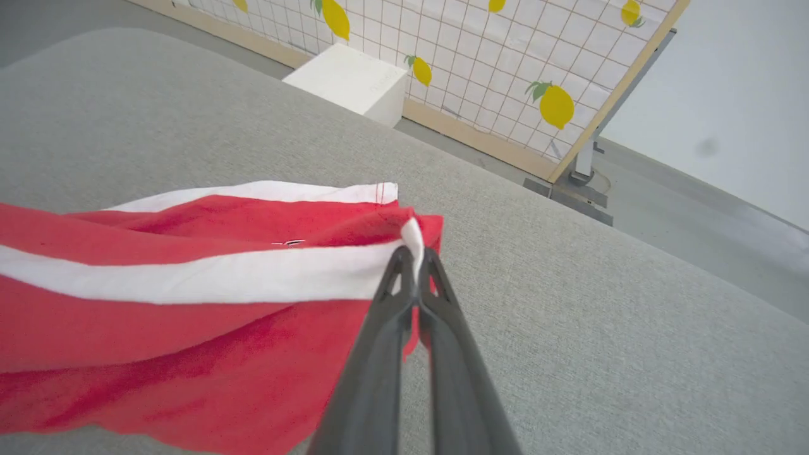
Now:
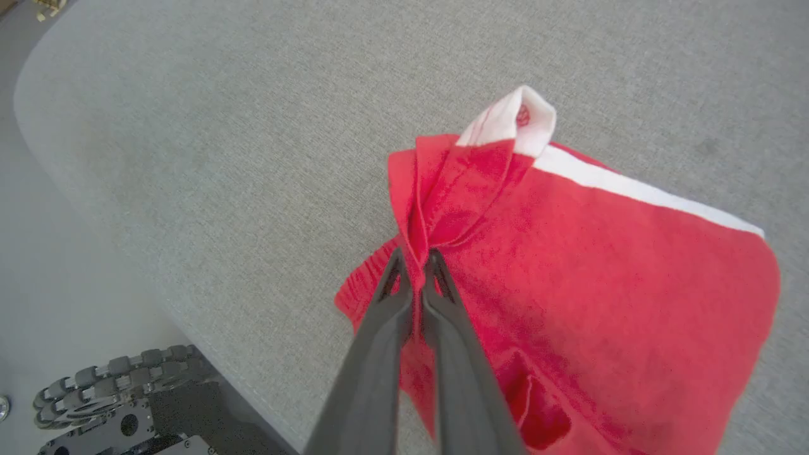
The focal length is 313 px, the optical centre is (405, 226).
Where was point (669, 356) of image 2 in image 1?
out of view
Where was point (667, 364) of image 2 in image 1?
out of view
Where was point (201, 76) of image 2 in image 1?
out of view
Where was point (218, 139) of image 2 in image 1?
out of view
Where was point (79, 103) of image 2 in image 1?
out of view
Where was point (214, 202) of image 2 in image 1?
out of view
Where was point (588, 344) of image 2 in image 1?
out of view
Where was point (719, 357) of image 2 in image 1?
out of view
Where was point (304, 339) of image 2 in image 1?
out of view
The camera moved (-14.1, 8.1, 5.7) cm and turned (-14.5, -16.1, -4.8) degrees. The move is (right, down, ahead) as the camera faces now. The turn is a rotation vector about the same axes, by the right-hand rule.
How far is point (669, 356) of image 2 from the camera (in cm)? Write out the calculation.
In image 1: out of view, so can't triangulate
Depth ≈ 13.6 cm
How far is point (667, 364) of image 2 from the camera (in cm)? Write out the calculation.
In image 1: out of view, so can't triangulate
Depth ≈ 13.5 cm
